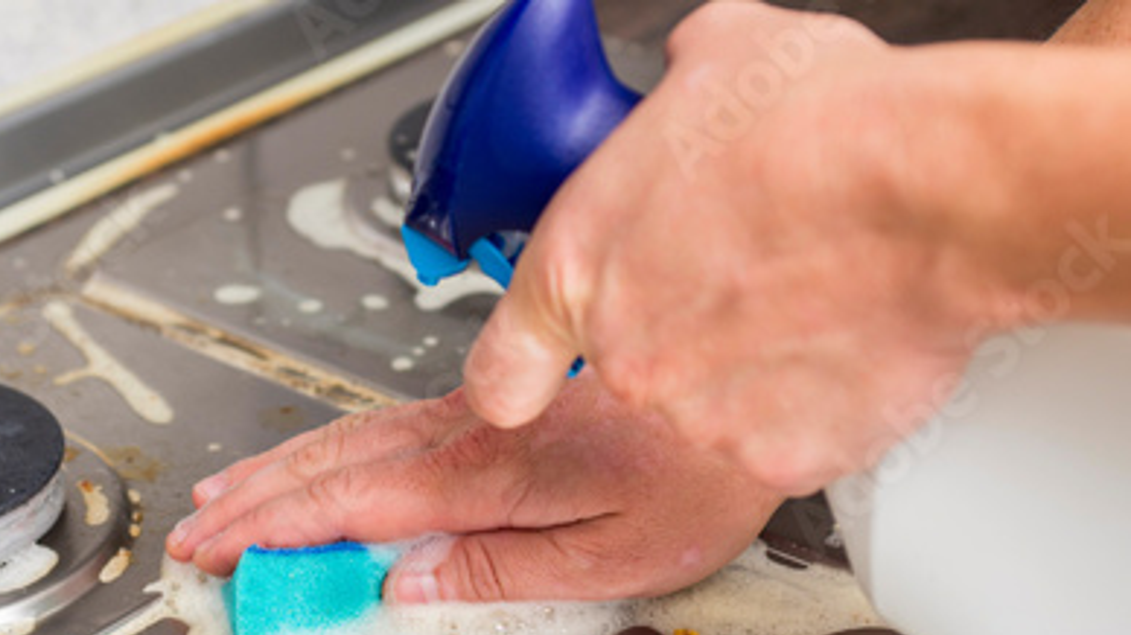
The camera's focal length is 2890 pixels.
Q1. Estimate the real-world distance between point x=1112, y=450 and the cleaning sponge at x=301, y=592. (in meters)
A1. 0.235 m

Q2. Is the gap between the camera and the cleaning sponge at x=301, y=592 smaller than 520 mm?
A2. No

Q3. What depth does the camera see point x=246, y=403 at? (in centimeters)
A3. 93.0 cm

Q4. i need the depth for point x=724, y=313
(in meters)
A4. 0.704 m

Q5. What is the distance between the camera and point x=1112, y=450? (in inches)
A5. 27.1 in

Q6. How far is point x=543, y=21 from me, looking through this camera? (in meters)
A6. 0.716 m

